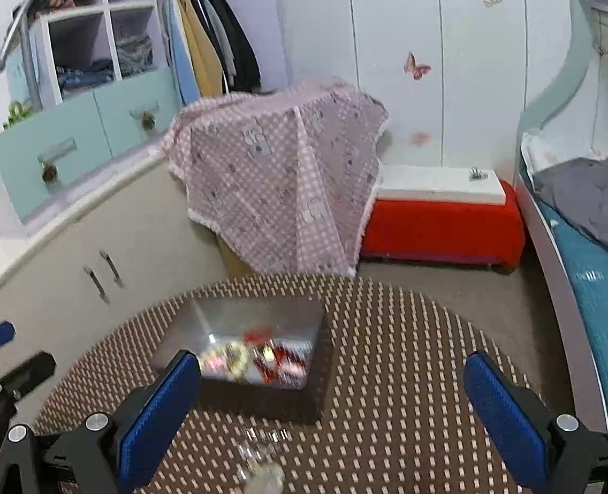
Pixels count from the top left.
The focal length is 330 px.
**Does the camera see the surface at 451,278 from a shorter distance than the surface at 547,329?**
No

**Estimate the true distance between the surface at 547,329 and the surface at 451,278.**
49.6 centimetres

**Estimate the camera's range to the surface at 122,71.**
88.6 centimetres

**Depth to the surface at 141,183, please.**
91.0 centimetres

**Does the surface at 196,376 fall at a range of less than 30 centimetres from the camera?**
Yes

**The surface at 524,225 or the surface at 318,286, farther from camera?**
The surface at 524,225

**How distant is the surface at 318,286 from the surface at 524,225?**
124.3 centimetres

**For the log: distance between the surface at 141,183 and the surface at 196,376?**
95.3 centimetres

